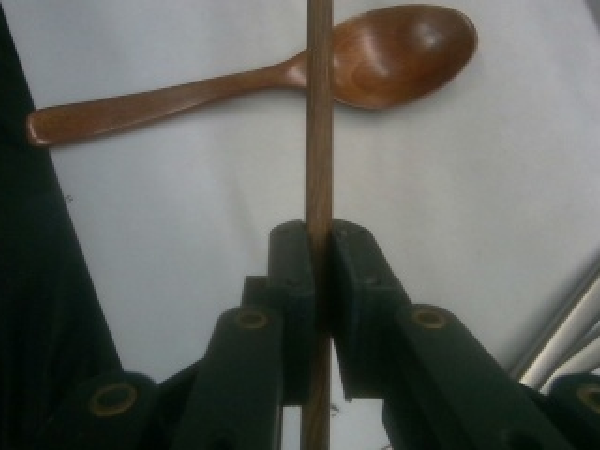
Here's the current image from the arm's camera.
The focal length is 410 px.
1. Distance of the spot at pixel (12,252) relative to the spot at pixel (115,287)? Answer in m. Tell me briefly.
I'd say 0.088 metres.
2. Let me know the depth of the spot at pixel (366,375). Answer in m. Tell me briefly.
0.077 metres or so.
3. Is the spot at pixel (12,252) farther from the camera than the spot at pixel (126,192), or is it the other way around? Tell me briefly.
The farther one is the spot at pixel (12,252).
